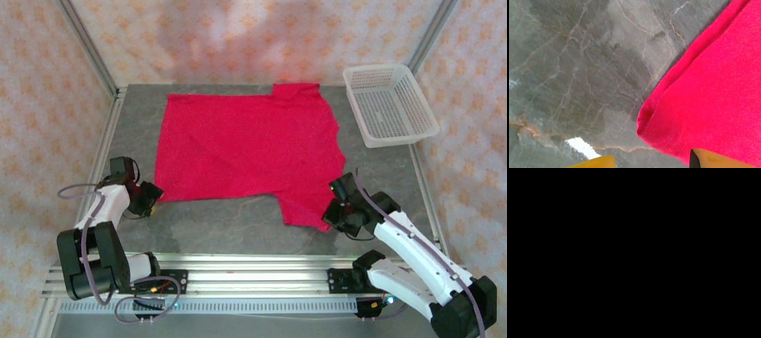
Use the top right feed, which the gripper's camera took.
Hey, is the hand aimed at the t-shirt at <741, 81> to within about 3.2 centimetres? (Y/N)
N

What forward advance puts the fingertips level with the t-shirt at <741, 81>?
4.5 centimetres

